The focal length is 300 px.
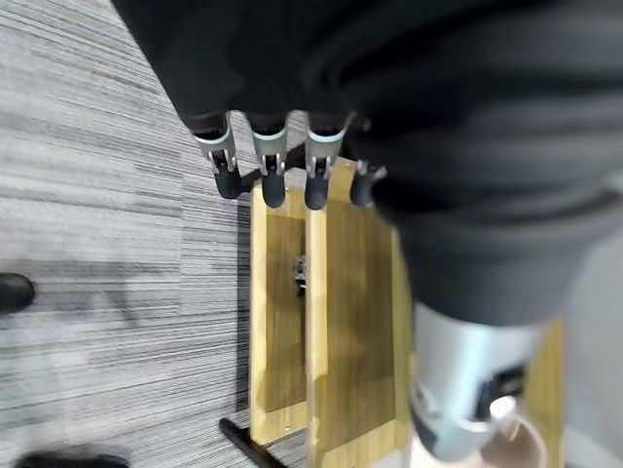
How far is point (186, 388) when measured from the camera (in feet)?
2.122

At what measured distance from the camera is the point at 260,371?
2.123 ft

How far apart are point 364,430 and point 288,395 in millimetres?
208

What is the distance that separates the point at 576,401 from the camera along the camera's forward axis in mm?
394

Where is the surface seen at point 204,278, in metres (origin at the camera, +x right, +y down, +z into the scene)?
(-0.254, 0.059, 0.674)

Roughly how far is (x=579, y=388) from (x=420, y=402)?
1.543 ft

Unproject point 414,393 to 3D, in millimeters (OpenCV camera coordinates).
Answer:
(22, 33, 72)

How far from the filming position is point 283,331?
0.669m

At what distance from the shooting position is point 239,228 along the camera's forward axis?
725 mm

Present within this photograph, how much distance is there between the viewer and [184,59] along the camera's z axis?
6.5 centimetres

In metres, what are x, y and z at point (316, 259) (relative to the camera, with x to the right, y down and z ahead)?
(-0.005, 0.013, 0.503)

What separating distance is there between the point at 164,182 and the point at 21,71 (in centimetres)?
27.0

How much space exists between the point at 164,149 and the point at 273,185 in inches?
22.15

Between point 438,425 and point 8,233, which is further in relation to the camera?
point 8,233

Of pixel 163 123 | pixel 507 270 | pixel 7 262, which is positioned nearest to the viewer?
pixel 507 270

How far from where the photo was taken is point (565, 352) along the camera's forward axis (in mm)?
403

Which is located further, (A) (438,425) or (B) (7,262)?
(B) (7,262)

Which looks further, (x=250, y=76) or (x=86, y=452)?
(x=86, y=452)

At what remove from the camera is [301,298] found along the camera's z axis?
2.285ft

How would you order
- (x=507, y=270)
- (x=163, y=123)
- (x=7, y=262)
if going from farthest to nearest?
1. (x=163, y=123)
2. (x=7, y=262)
3. (x=507, y=270)

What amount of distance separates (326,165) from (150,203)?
1.902ft

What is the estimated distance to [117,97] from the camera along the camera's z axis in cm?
57.5

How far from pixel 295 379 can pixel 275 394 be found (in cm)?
5.2
